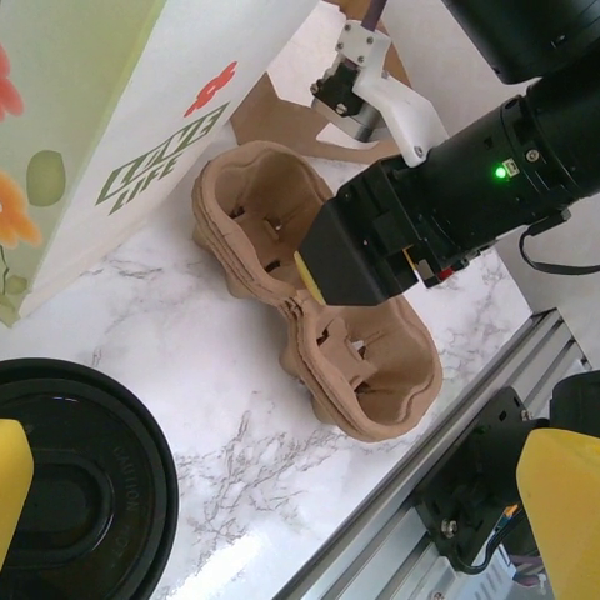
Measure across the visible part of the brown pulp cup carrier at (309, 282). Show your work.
True span ≈ 21.1 cm
Edges: (221, 155), (410, 429)
Apparent span = √((410 − 221)² + (429 − 155)²) = 333 px
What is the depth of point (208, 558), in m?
0.271
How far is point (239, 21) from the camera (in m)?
0.139
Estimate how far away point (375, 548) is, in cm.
33.8
